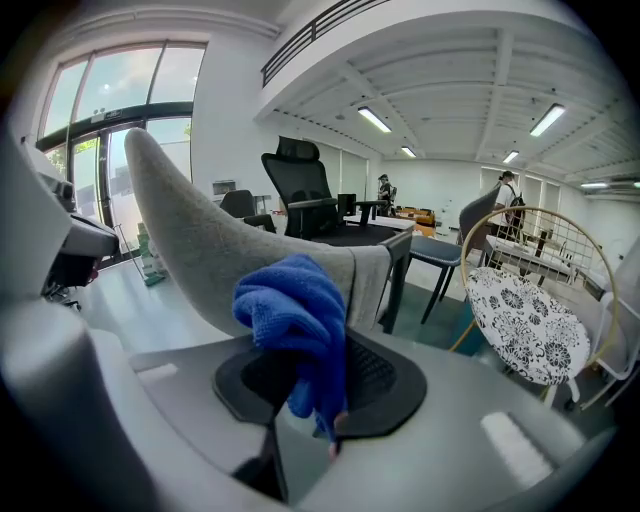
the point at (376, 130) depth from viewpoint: 3.28 m
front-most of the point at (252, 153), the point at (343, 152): the point at (252, 153)
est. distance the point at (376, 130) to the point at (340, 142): 1.09 m
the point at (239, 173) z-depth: 2.48 m
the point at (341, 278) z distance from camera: 0.13 m
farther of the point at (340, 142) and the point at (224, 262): the point at (340, 142)
